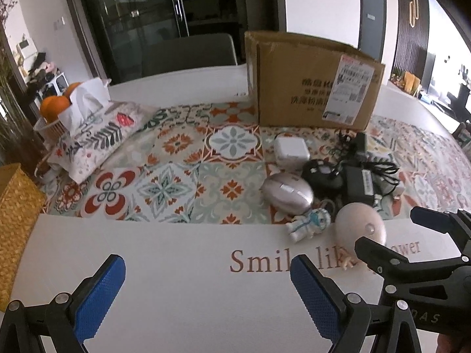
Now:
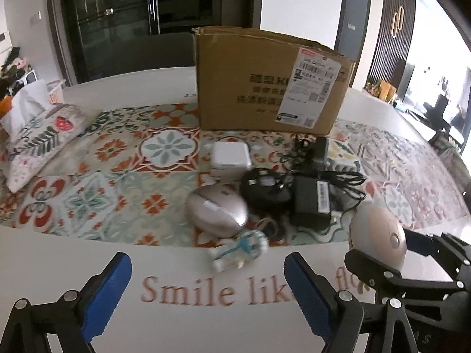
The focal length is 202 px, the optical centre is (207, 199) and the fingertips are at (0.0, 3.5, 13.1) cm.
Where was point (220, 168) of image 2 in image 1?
[286, 159]
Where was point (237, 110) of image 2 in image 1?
[290, 109]
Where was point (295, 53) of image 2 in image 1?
[338, 60]
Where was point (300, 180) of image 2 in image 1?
[348, 169]
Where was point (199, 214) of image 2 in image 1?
[277, 196]
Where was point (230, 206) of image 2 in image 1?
[301, 189]
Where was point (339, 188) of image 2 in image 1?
[378, 175]
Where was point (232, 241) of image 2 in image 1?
[303, 217]
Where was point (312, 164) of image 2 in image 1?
[356, 156]
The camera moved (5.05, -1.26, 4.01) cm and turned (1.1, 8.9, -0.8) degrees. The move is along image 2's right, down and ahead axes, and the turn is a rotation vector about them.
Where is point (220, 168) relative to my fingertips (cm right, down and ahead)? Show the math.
Match in image 1: (286, 159)
Lens distortion: too large to triangulate
Depth ≈ 22.3 cm
Right of the camera = (x - centre x) * depth / focal length = (220 - 207) * 22.3 / 202 = 1.4 cm
Down from the camera = (y - centre y) * depth / focal length = (168 - 199) * 22.3 / 202 = -3.4 cm
From the fingertips = (right, down, depth) - fingertips = (1.4, -3.4, 22.3) - (0.0, 3.5, 13.1) = (1.4, -6.9, 9.2) cm
Would closing now pinch that exact spot? no
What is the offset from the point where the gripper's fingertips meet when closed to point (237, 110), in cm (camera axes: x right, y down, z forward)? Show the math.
Match in image 1: (290, 109)
Lens distortion: too large to triangulate
Depth ≈ 27.2 cm
Right of the camera ≈ 4.3 cm
Down from the camera ≈ -12.9 cm
From the fingertips = (right, down, depth) - fingertips = (4.3, -12.9, 27.2) - (0.0, 3.5, 13.1) = (4.3, -16.4, 14.1) cm
Would closing now pinch that exact spot? no
